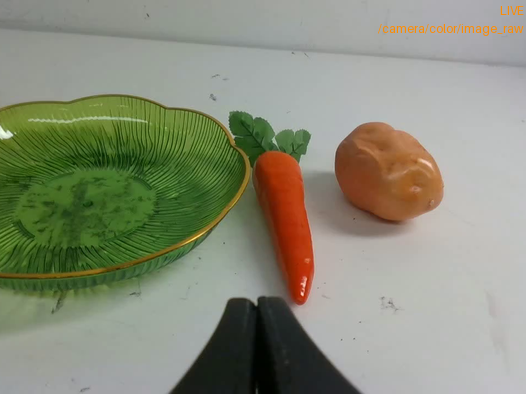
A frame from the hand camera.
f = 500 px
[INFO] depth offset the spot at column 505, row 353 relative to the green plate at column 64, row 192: -101 millimetres
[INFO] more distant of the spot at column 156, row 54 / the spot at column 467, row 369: the spot at column 156, row 54
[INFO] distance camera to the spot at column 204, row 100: 570 millimetres
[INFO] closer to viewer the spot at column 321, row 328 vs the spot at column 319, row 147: the spot at column 321, row 328
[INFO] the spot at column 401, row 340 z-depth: 300 millimetres
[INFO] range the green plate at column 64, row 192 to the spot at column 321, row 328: 235 millimetres
